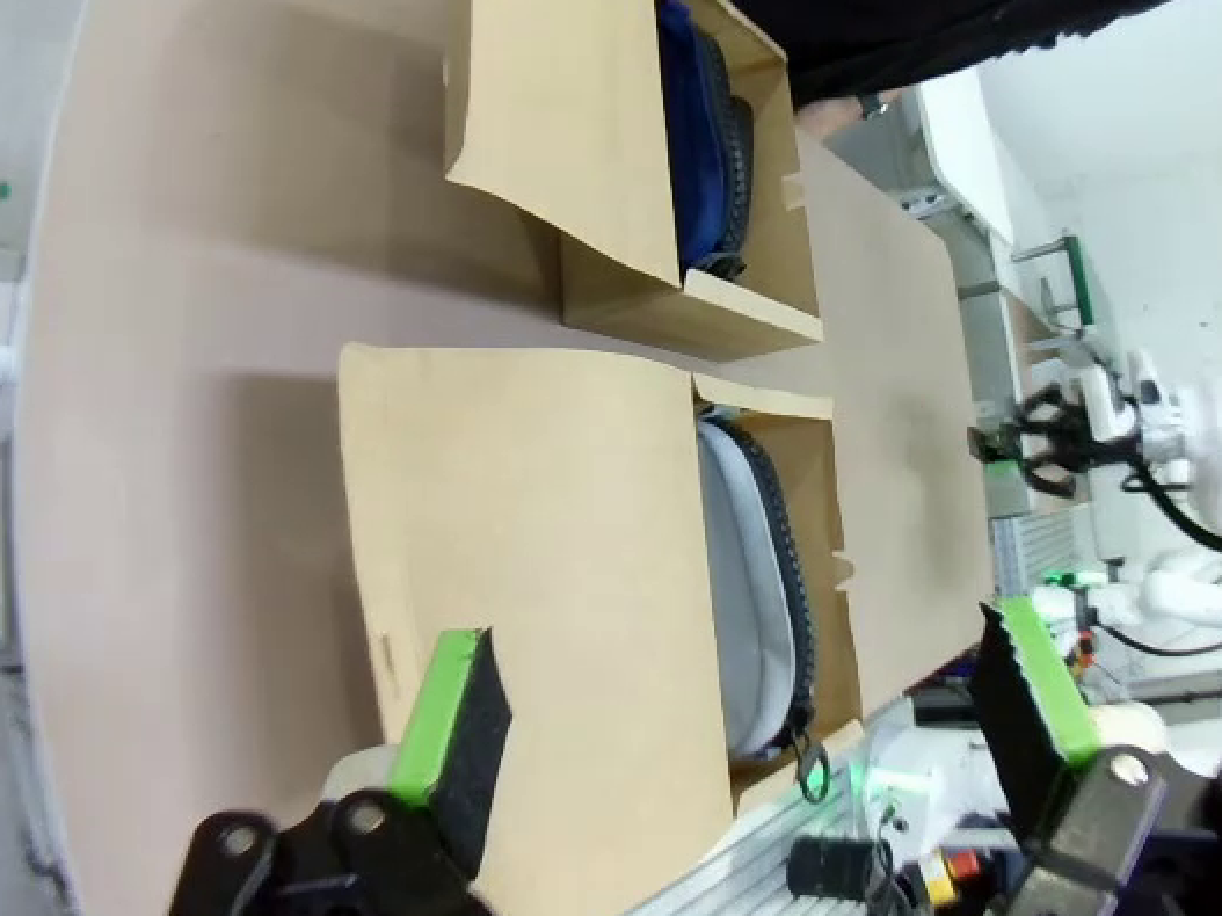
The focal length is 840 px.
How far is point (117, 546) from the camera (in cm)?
26.3
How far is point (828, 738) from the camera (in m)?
0.533
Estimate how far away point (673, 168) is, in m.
0.508
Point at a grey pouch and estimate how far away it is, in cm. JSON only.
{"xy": [757, 571], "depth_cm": 48.6}
